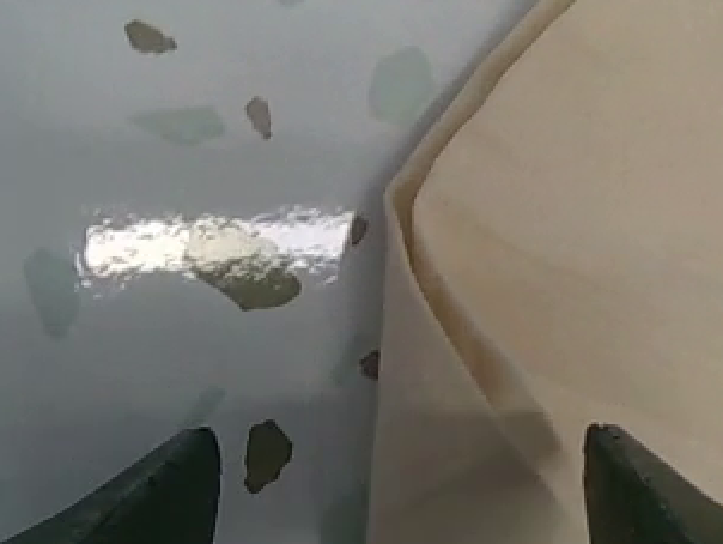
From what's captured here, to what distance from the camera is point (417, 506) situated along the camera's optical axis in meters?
0.17

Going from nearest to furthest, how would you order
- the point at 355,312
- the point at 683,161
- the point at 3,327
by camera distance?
the point at 3,327 < the point at 355,312 < the point at 683,161

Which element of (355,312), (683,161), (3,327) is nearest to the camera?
(3,327)

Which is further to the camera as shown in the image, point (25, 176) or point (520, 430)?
point (520, 430)

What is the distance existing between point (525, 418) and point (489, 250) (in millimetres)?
33

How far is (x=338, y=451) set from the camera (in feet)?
0.56

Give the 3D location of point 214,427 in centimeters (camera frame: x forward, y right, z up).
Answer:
(16.2, -2.5, -2.7)

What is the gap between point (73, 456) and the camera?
154 mm

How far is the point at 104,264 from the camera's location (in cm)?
15.5

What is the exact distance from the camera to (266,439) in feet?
0.54

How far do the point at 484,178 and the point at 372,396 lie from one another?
0.05 m

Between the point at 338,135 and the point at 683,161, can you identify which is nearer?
the point at 338,135

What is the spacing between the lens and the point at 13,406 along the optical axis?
0.15 metres

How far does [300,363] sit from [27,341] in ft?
0.15

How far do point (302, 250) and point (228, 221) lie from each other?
0.01 metres

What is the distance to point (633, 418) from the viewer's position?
19.3 centimetres

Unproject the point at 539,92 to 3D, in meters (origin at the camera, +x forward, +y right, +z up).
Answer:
(0.181, 0.035, 0.035)

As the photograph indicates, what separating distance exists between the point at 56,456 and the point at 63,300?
2.5cm

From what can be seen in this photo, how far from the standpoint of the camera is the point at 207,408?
162 millimetres

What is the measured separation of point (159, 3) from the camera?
0.511 feet

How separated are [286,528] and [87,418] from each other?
0.131ft

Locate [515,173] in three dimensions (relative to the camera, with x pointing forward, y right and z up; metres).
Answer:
(0.180, 0.030, 0.019)
